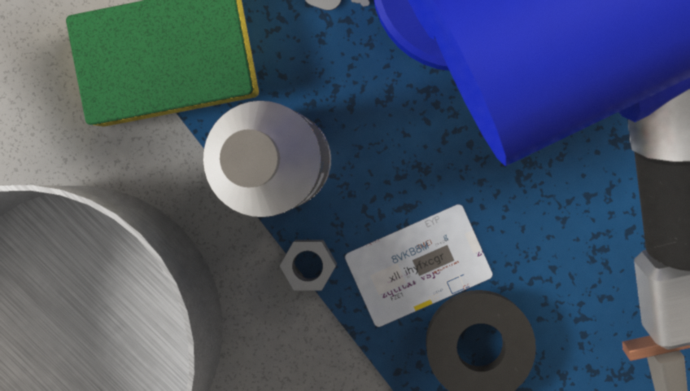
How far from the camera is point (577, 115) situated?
1.373 ft

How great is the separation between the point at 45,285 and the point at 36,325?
28 mm

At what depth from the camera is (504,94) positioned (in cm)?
40.3

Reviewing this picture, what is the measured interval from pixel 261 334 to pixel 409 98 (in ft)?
0.619

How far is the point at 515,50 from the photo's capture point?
400 millimetres

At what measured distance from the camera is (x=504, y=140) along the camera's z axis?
0.416m

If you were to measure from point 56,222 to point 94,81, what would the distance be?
105mm

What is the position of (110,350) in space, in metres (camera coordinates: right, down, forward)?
(-0.160, 0.106, 0.696)

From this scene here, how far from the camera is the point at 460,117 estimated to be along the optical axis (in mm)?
682

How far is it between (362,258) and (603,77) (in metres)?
0.309

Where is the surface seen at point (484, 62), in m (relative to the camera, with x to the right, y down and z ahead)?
(0.055, -0.052, 0.400)

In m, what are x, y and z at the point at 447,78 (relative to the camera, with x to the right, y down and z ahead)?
(0.069, -0.078, 0.682)

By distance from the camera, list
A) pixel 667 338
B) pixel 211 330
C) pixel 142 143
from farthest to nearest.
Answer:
pixel 142 143
pixel 211 330
pixel 667 338

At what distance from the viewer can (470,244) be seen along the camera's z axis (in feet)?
2.243

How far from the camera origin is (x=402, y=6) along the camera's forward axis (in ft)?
2.123

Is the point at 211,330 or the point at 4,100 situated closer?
the point at 211,330

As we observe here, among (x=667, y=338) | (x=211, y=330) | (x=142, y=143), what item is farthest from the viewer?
(x=142, y=143)

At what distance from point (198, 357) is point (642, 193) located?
10.55 inches

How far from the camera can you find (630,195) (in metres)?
0.679

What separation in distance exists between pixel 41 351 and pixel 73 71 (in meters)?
0.192

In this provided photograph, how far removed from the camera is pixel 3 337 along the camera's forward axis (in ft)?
2.294

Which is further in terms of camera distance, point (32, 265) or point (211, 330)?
point (32, 265)
